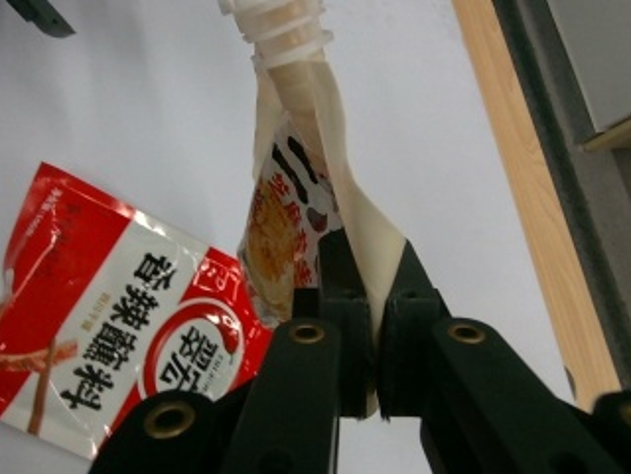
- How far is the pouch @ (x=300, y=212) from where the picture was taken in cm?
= 13.1
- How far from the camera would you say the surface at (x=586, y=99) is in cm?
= 137.7
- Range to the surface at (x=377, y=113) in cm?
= 41.4
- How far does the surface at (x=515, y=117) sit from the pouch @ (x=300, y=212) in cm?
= 46.2
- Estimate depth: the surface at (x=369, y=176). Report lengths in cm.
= 39.2
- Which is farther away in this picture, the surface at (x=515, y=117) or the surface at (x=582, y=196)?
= surface at (x=582, y=196)
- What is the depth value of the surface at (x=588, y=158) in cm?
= 141.2
